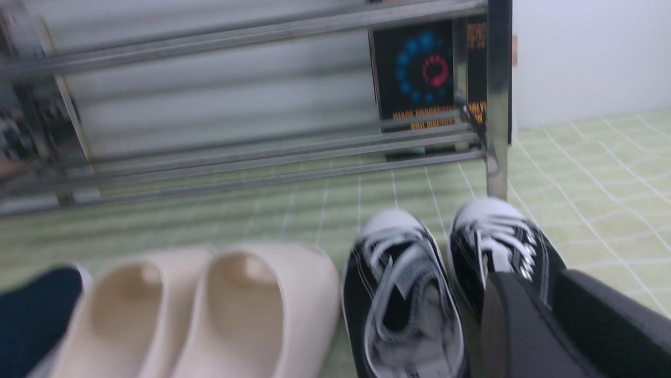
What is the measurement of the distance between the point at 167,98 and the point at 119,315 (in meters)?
0.466

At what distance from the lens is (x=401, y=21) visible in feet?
1.564

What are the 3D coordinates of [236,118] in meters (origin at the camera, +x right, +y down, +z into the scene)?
(-0.171, -0.128, 0.817)

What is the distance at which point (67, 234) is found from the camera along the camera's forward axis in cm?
71.7

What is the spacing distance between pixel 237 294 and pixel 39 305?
182 millimetres

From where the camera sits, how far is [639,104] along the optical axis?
2.434 ft

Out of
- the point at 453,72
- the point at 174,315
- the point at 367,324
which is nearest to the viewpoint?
the point at 367,324

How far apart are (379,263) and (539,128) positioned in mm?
516

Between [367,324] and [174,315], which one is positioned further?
[174,315]

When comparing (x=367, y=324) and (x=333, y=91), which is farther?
(x=333, y=91)

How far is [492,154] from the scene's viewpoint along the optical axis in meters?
0.509

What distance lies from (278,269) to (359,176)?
14.19 inches

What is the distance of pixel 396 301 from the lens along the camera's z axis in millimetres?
332

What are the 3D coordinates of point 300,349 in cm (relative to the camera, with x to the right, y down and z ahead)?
(-2.6, 11.6, 35.5)

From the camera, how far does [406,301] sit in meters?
0.329

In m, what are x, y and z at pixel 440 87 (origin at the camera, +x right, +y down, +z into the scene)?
(0.153, -0.154, 0.696)

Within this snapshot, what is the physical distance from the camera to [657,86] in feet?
2.387

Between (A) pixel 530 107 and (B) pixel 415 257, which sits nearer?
(B) pixel 415 257

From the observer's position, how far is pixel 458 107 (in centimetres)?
70.4

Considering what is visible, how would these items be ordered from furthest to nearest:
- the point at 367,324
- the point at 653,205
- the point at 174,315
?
the point at 653,205, the point at 174,315, the point at 367,324

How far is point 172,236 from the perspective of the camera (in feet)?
2.119

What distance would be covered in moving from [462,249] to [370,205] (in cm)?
23.5

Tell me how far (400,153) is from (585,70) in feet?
1.077
